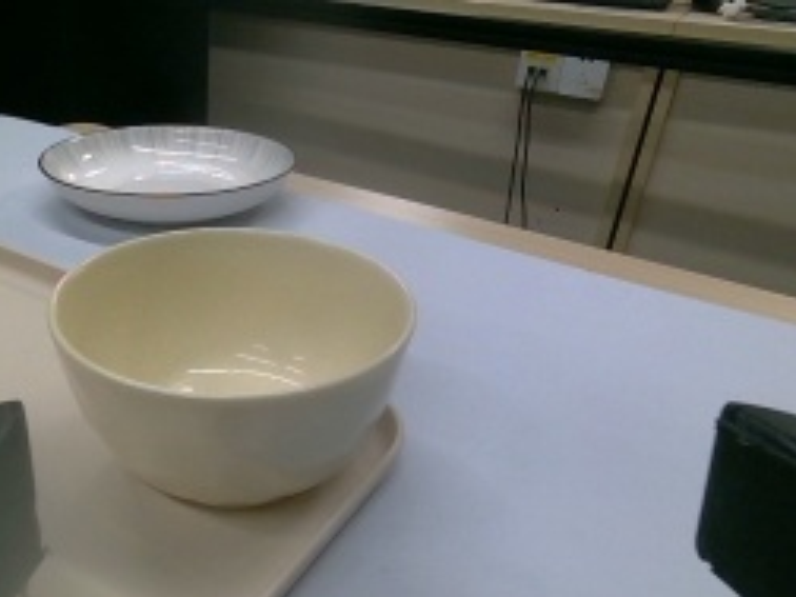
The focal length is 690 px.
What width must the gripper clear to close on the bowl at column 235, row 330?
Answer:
103 mm
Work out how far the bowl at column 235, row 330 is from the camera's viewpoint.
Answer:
301 mm
